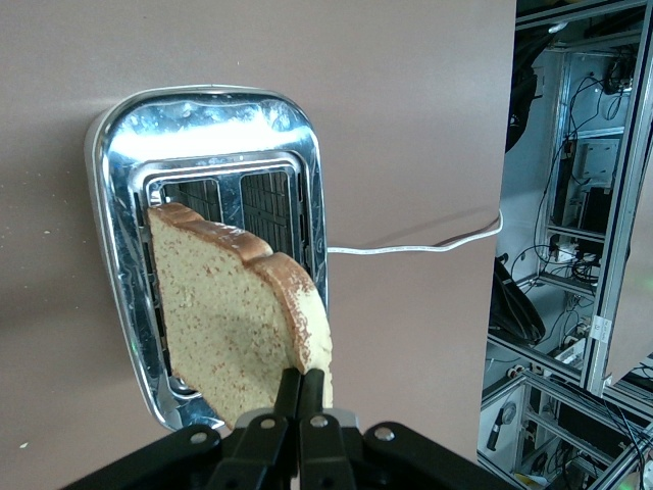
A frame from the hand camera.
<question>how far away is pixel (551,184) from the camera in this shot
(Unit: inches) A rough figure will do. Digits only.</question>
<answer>81</answer>
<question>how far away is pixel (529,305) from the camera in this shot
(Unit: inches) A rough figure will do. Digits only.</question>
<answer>65</answer>
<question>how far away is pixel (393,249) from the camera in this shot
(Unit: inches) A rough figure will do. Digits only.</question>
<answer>24</answer>
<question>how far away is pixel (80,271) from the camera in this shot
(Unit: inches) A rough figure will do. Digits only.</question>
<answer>15</answer>
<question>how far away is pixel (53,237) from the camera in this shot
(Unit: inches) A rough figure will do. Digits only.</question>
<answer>14</answer>
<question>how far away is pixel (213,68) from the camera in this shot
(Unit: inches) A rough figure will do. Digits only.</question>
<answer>16</answer>
